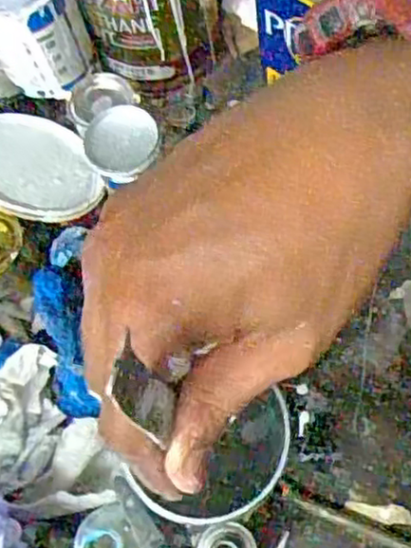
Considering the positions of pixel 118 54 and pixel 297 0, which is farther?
pixel 118 54

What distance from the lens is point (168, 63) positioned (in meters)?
0.827

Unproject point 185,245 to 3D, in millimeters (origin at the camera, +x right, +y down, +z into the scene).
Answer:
(-5, -8, 197)

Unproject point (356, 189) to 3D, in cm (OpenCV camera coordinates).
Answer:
(4.3, -2.4, 19.4)

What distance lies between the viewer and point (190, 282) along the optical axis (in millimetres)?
196

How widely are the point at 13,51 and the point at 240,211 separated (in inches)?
24.32

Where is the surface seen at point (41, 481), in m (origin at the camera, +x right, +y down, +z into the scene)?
(-0.158, 0.200, 0.688)

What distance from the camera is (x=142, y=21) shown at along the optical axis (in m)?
0.742

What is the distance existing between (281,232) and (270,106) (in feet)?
0.146

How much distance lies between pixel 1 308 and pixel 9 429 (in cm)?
12.0

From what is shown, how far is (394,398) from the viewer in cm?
72.5

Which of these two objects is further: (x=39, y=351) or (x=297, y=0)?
(x=39, y=351)

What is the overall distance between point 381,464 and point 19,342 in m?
0.392

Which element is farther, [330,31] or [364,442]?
[364,442]

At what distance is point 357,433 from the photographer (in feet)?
2.363

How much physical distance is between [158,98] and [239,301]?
688 millimetres

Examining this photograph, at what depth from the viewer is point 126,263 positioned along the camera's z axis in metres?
0.202

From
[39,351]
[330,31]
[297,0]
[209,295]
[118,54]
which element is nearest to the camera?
[209,295]

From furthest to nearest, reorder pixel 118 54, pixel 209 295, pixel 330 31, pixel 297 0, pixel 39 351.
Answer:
1. pixel 118 54
2. pixel 39 351
3. pixel 297 0
4. pixel 330 31
5. pixel 209 295

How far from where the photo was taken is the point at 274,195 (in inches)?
7.58

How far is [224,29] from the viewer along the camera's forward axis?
86.4 cm

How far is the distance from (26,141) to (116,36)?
154 millimetres

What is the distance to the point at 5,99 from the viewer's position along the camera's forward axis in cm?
81.7
